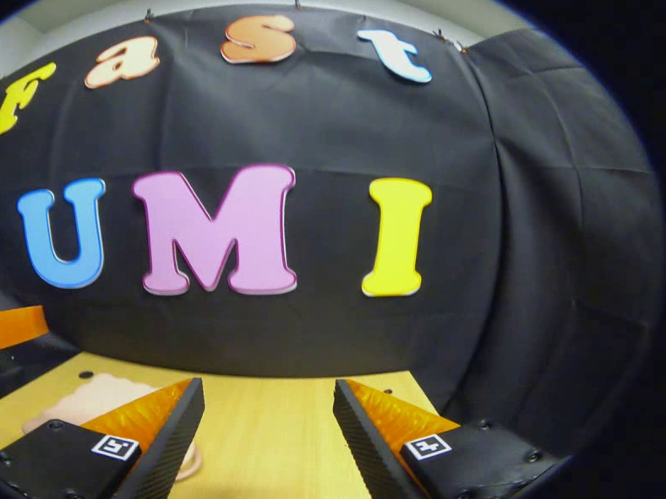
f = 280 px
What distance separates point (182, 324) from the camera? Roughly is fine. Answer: 57 centimetres
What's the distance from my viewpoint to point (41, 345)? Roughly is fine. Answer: 40 centimetres
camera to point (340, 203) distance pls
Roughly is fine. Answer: 59 centimetres
